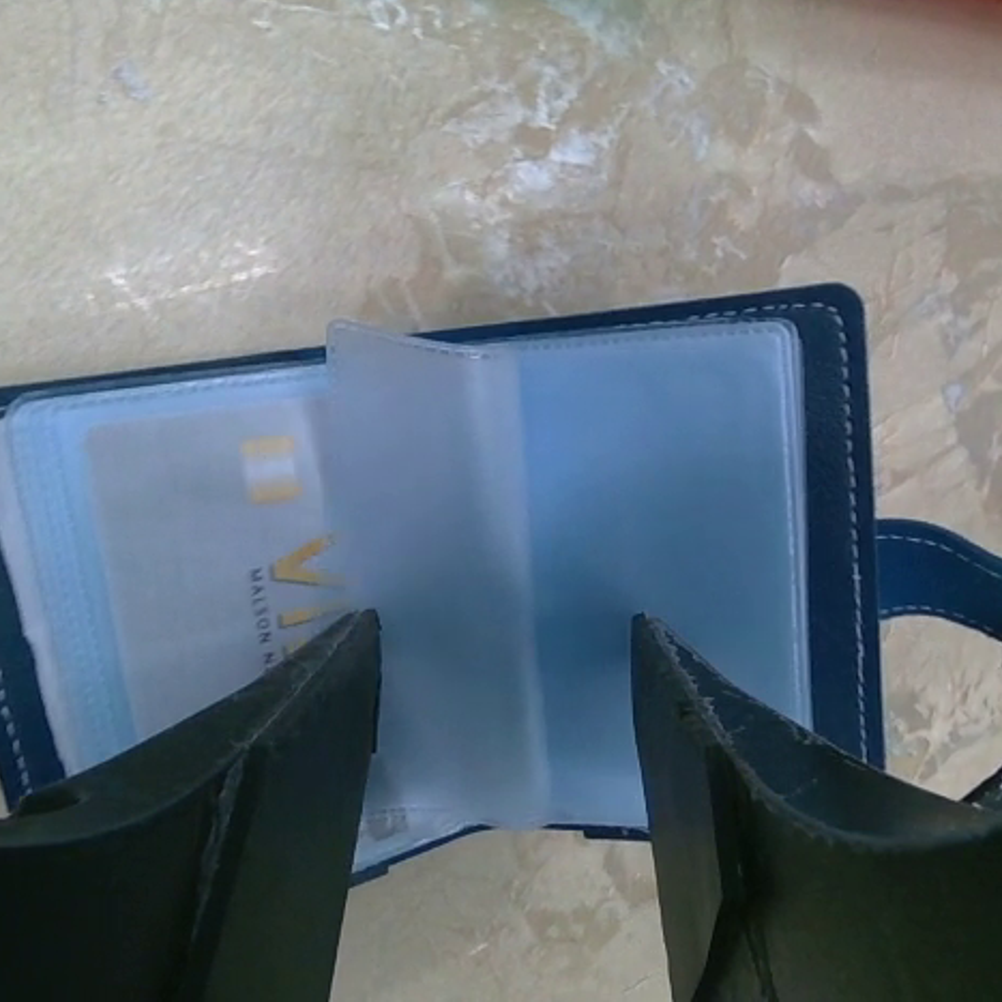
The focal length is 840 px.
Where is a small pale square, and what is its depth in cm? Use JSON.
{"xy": [269, 455], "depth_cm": 14.0}
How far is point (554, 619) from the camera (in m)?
0.149
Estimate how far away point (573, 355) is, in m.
0.137
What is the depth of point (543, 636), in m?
0.150
